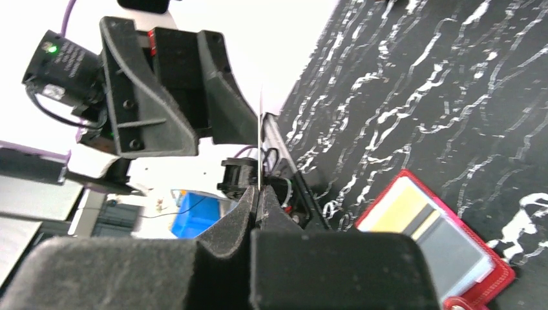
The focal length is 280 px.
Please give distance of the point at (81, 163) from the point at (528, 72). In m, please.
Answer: 0.579 m
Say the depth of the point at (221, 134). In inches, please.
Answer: 9.2 in
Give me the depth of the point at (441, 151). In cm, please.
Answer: 31.9 cm
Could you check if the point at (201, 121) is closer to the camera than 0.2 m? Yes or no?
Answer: no
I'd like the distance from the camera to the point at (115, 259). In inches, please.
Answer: 1.2 in
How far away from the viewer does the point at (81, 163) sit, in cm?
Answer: 43.5 cm
